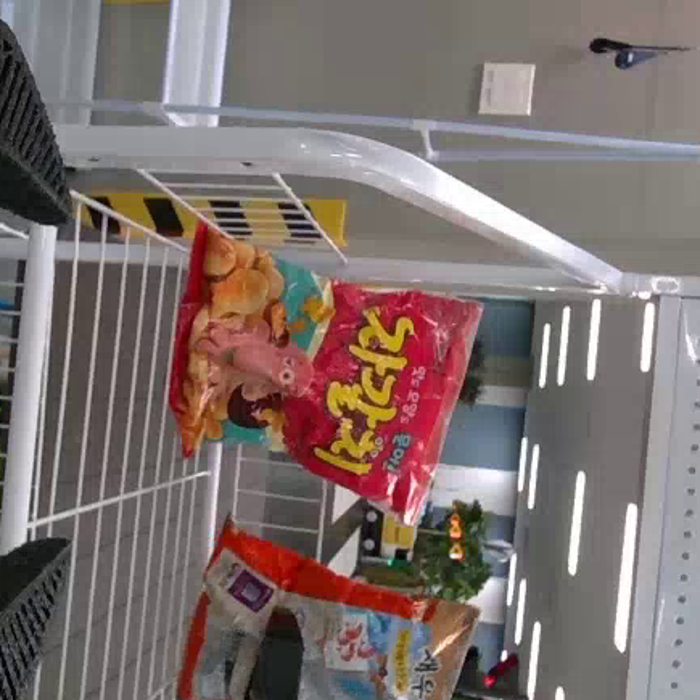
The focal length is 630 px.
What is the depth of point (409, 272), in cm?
49.7
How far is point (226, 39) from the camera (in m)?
1.513
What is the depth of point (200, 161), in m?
0.283
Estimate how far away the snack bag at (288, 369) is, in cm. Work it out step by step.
True span ≈ 20.8 cm
Endpoints: (177, 338), (449, 415)
Span in the image = √((449 − 177)² + (415 − 338)²) = 283 px
Distance from the camera = focal length × true span / span in the image = 630 × 20.8 / 283 = 46.3 cm
